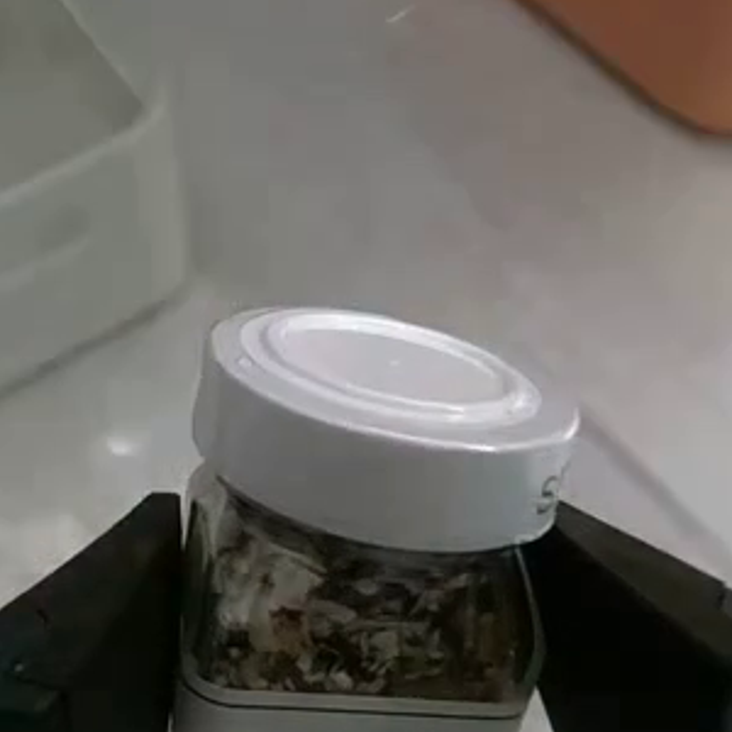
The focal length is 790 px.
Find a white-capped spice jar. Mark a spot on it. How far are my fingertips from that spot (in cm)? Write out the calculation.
Where the fingertips would meet: at (354, 525), depth ≈ 10.9 cm
White-capped spice jar: at (384, 440), depth ≈ 7.6 cm
Forward = object depth − fingertip depth = 7.6 − 10.9 = -3.3 cm
Right of the fingertips ≈ 0.0 cm
Down from the fingertips ≈ -1.4 cm
Total distance = √(forward² + right² + down²) = √((-3.3)² + 0.0² + (-1.4)²) = 3.6 cm
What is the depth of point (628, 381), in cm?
27.0
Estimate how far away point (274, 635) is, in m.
0.081
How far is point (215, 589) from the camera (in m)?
0.084
